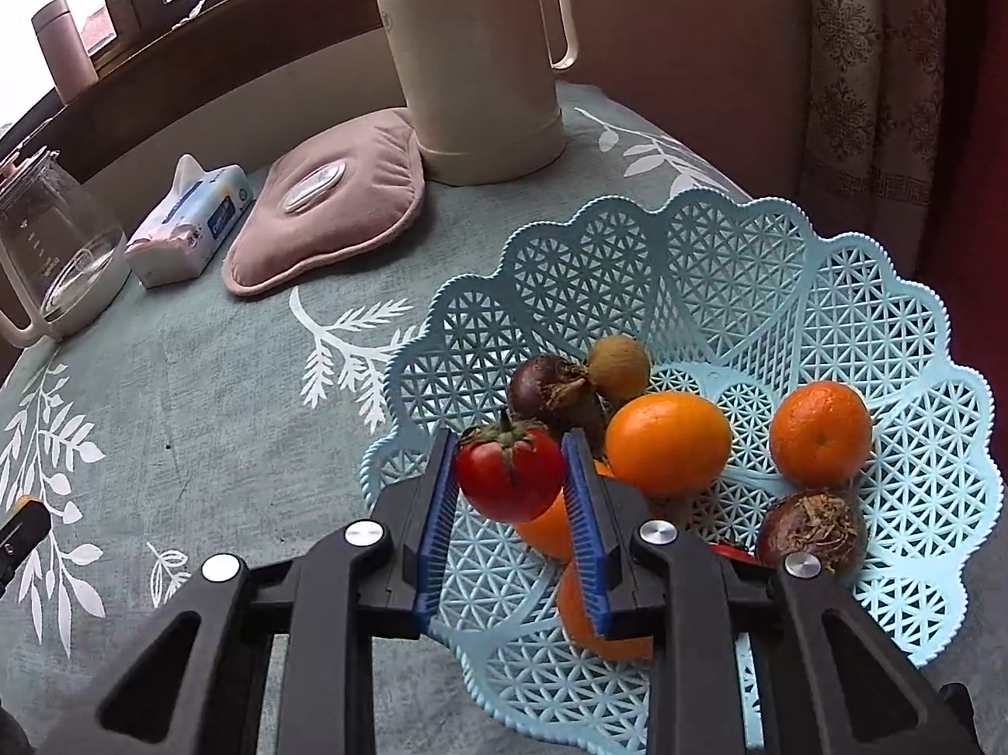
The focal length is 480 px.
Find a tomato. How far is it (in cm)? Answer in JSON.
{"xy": [509, 465], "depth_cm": 10.2}
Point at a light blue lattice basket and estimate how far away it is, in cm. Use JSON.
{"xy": [742, 304], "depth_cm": 20.1}
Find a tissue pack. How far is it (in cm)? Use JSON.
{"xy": [203, 206], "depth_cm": 36.9}
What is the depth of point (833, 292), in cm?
17.3
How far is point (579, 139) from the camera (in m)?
0.385
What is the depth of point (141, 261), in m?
0.353
